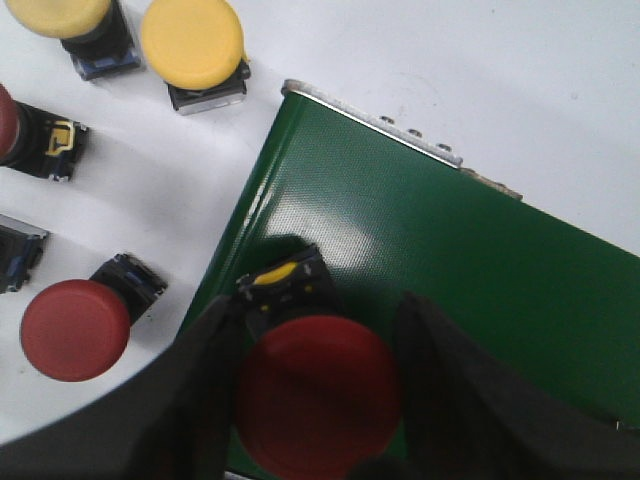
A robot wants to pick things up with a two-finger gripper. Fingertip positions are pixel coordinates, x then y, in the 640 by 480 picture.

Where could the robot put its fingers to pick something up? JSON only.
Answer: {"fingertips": [[49, 258], [142, 369]]}

